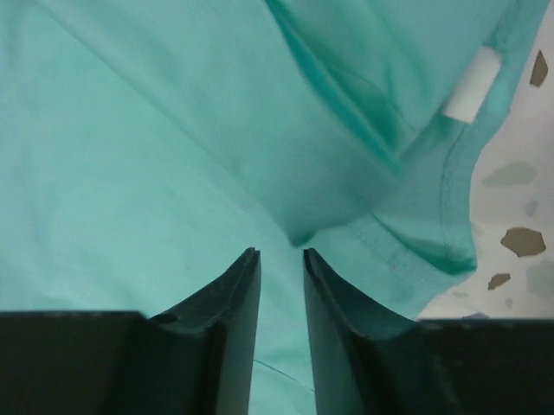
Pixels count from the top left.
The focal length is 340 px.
Quick check: fingertips to the teal fabric at (179, 134), along the approach axis, how far? Answer in a sentence.

Only counting the approach direction, the teal fabric at (179, 134) is forward of the fingertip plane by 53 mm.

The gripper needs to line up with the teal fabric at (179, 134); what side-to-side move does that take? Answer in a sentence.

Seen from the wrist camera, the teal fabric at (179, 134) is offset from the fingertips by 49 mm to the left.

